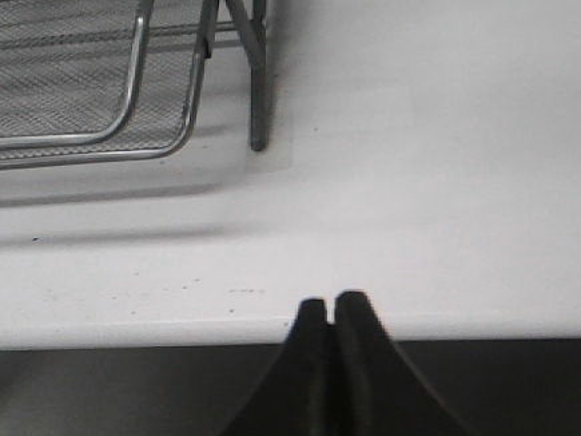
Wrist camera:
<question>Given the point at (388,236) and the point at (561,427), return the one farther from the camera.</question>
<answer>The point at (561,427)</answer>
<question>Given the point at (62,281) and the point at (450,310), return the one farther from the camera.</question>
<answer>The point at (62,281)</answer>
<question>From this vantage point, how far off is the point at (390,199)?</question>
<answer>0.370 m</answer>
<question>Is it more than 0.2 m from the camera to the point at (207,242)? True or false?</question>
<answer>True</answer>
